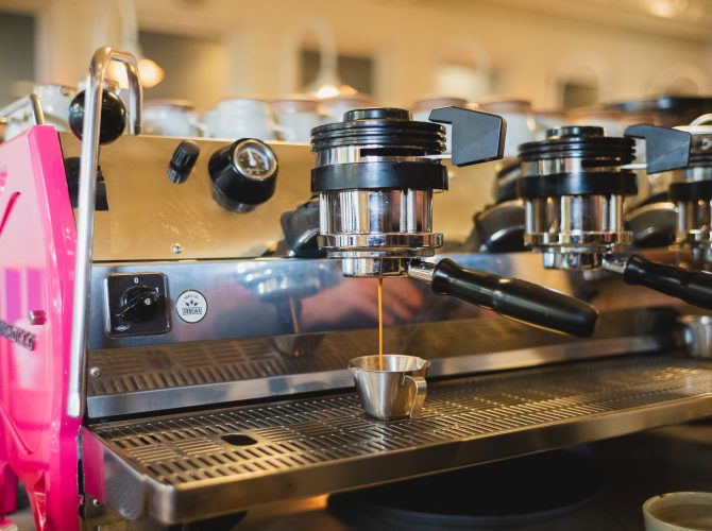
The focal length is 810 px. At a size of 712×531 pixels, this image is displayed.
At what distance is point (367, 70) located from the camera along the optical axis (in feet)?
13.0

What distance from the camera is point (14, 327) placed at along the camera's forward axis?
2.73 feet

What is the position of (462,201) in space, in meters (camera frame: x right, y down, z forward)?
(0.13, -0.08, 0.99)

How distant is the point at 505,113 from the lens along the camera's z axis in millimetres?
1092

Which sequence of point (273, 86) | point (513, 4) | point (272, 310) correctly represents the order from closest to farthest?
point (272, 310)
point (273, 86)
point (513, 4)

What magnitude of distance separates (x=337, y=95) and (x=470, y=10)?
3.31 m

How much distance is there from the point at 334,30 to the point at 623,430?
322cm

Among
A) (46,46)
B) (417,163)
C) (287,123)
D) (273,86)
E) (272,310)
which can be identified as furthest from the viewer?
(273,86)

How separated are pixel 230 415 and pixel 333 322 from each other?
162mm

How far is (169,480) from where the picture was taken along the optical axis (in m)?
0.55

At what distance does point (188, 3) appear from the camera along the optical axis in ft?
10.7

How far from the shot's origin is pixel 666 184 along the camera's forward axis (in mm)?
1148

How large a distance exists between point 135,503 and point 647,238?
2.60 feet

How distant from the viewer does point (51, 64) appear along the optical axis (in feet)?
9.70

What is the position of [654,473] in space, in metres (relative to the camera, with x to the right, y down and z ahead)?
(0.34, 0.24, 0.92)

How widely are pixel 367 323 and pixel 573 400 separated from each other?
0.23 m

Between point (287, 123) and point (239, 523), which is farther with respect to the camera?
point (287, 123)

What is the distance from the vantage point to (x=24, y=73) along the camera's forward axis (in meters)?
2.94

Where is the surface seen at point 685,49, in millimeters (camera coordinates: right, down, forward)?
(2189, -1434, 5344)

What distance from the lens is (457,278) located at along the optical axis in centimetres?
70

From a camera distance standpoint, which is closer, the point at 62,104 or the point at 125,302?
the point at 125,302

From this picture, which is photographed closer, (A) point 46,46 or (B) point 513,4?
(A) point 46,46

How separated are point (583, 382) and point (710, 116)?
337 mm
